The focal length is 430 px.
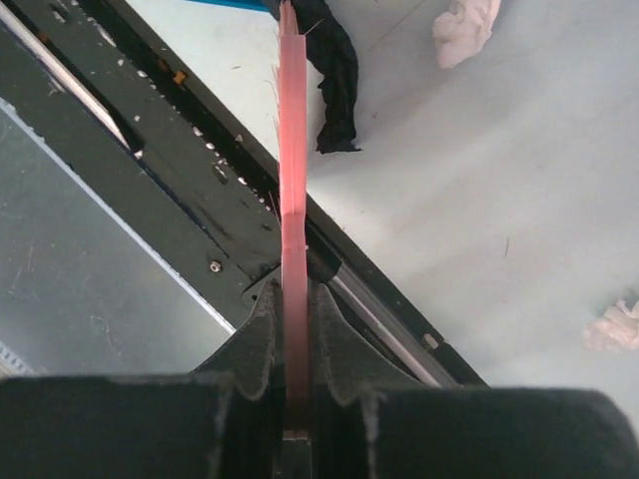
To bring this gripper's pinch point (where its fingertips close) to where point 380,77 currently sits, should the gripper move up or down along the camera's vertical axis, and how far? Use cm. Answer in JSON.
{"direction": "up", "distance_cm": 11.1}

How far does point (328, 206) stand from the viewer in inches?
11.84

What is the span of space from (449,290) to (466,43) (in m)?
0.159

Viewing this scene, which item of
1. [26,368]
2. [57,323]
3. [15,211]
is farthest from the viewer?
[26,368]

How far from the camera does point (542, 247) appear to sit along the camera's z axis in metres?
0.269

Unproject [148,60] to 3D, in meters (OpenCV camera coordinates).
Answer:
(-0.119, -0.125, 0.294)

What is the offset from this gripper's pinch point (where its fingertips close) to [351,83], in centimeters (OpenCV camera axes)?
(2.6, -10.8, 10.3)

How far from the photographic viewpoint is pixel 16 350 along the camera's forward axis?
539 millimetres

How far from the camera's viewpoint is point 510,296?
292mm

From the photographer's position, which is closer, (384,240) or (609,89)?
(609,89)

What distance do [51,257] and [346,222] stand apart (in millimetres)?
312

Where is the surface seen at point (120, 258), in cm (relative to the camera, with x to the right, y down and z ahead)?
(-18.3, 1.8, 38.8)

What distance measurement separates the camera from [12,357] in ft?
1.817

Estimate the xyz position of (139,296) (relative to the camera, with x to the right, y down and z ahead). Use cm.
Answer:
(-17.4, 5.5, 40.7)

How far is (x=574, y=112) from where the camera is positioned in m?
0.229

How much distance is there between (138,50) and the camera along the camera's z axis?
291mm

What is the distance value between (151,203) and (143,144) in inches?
1.88

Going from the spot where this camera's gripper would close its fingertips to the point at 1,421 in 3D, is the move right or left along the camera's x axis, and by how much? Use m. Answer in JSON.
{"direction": "left", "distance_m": 0.017}

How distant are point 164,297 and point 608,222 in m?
0.349

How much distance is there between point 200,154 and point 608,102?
0.819 ft

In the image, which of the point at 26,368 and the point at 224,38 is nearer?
the point at 224,38

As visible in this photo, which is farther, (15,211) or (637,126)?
(15,211)

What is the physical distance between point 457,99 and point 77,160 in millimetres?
293

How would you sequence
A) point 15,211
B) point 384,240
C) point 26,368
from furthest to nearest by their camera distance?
point 26,368 → point 15,211 → point 384,240

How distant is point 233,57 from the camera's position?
26.9 cm

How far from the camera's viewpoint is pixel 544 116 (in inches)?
9.21

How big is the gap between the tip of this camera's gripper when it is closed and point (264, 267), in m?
0.197
